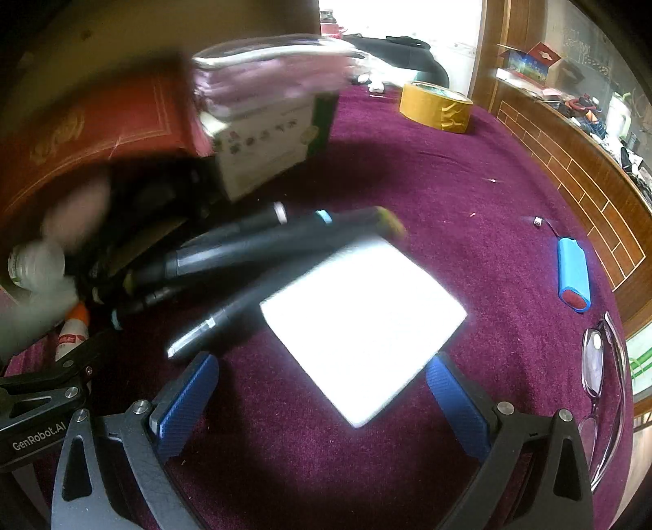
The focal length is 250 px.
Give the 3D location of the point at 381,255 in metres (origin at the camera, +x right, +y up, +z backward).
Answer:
(0.031, 0.013, -0.125)

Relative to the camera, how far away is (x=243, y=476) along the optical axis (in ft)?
0.269

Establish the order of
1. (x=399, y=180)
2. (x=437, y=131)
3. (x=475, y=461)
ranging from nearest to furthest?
(x=475, y=461) < (x=399, y=180) < (x=437, y=131)

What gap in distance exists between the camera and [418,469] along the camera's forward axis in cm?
8.3

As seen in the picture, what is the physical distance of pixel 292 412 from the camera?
0.101 meters

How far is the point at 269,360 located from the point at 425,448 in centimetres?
8.5

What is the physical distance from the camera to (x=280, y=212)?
13.6cm

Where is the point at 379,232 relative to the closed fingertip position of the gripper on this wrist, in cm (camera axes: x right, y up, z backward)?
(3.1, 6.3, -0.4)

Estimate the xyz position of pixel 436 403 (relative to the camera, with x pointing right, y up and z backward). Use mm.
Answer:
(55, -58, -100)

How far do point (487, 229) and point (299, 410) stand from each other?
0.185 metres

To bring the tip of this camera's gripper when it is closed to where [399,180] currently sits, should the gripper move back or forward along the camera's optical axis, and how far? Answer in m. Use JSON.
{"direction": "forward", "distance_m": 0.067}

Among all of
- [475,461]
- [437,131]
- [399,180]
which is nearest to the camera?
[475,461]

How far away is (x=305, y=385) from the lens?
0.108 meters

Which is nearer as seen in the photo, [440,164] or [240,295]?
[240,295]

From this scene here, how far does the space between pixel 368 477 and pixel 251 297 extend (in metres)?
0.100

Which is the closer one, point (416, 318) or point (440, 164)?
point (416, 318)

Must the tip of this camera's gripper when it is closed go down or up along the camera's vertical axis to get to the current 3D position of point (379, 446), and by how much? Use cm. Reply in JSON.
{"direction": "down", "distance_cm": 3.6}

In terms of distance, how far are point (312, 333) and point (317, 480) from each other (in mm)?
68

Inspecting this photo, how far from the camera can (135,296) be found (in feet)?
0.377

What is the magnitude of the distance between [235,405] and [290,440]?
1.17 inches

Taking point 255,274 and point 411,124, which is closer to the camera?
point 255,274

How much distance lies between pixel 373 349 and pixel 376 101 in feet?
1.298

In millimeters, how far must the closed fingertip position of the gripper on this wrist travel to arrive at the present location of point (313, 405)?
33

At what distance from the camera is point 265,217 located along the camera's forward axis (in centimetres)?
13.3

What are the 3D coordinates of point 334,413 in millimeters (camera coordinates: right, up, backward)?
(6, -59, -101)

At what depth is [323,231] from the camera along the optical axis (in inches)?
4.90

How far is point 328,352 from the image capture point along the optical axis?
10.2 centimetres
